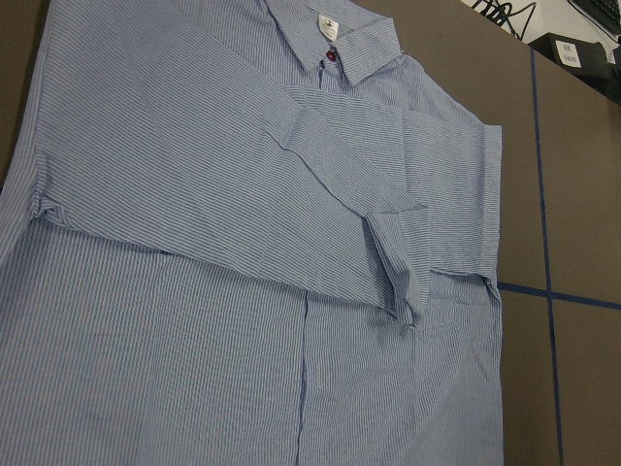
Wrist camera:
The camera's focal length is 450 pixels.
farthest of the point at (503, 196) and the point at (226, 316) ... The point at (503, 196)
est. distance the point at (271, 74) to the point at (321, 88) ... 5.7 cm
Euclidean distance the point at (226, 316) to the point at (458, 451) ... 30.3 cm
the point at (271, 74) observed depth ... 44.0 cm
